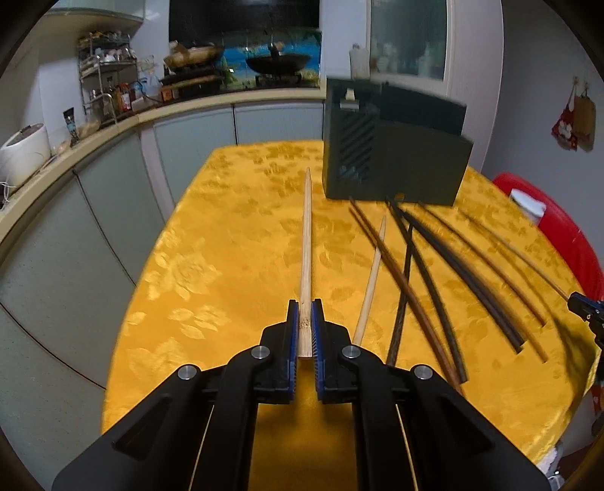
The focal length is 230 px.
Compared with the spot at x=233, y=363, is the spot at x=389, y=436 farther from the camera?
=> no
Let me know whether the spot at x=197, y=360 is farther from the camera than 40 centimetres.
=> no
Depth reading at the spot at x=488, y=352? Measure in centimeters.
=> The depth of the spot at x=488, y=352 is 14.0 centimetres.
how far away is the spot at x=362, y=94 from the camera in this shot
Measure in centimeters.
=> The spot at x=362, y=94 is at a depth of 20.9 centimetres.
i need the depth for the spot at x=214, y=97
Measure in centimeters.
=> The estimated depth of the spot at x=214, y=97 from the camera is 72.2 centimetres.
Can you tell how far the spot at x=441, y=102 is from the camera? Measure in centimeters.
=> The photo places the spot at x=441, y=102 at a depth of 23.3 centimetres.
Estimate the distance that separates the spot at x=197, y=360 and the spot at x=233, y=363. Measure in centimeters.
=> The distance separating the spot at x=197, y=360 and the spot at x=233, y=363 is roughly 10.4 centimetres.
